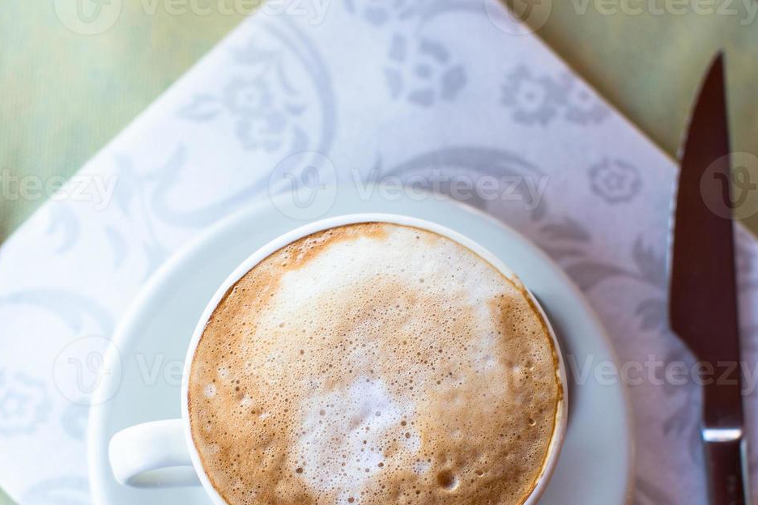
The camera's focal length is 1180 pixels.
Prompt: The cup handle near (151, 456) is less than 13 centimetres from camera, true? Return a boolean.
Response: False

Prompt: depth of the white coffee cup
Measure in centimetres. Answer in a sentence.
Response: In this image, the depth of the white coffee cup is roughly 30.9 centimetres.

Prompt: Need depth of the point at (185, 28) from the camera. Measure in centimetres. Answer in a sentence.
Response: The point at (185, 28) has a depth from the camera of 39.1 centimetres.

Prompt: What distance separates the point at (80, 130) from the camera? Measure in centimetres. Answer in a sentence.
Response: The camera is separated from the point at (80, 130) by 38.5 centimetres.

